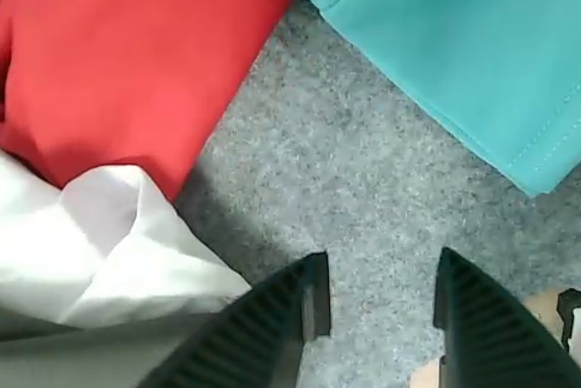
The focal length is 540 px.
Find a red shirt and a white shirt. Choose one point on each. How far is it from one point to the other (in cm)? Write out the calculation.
Red shirt: at (111, 31), depth: about 14.4 cm
White shirt: at (87, 236), depth: about 14.6 cm
Difference in the image plane: about 5.5 cm
Depth difference = 14.6 - 14.4 = 0.2 cm
Straight-line distance = sqrt(difference in the image plane^2 + depth difference^2) = sqrt(5.5^2 + 0.2^2) = 5.5 cm
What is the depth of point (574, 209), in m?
0.199
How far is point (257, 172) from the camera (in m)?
0.189
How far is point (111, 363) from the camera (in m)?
0.149
